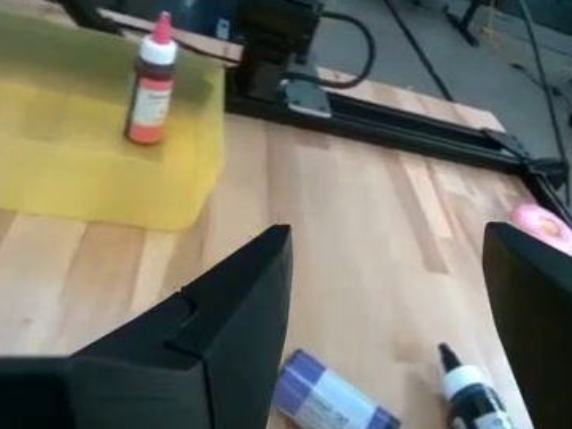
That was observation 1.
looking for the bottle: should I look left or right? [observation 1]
right
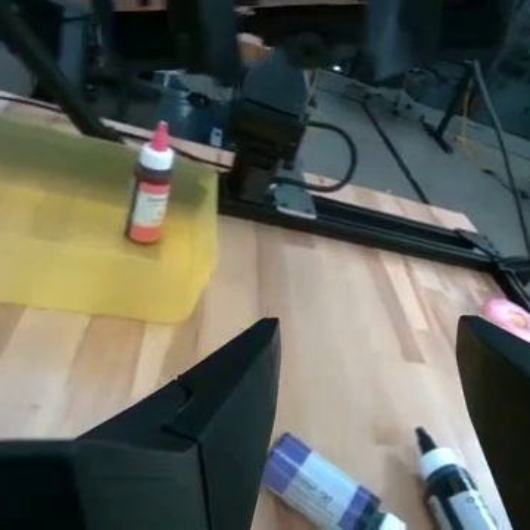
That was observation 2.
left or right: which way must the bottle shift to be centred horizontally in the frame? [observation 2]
left
